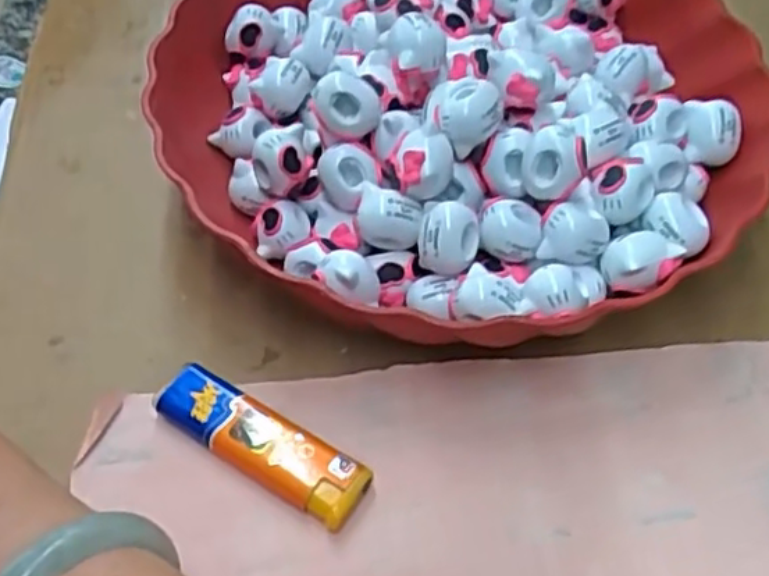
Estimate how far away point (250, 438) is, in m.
0.281
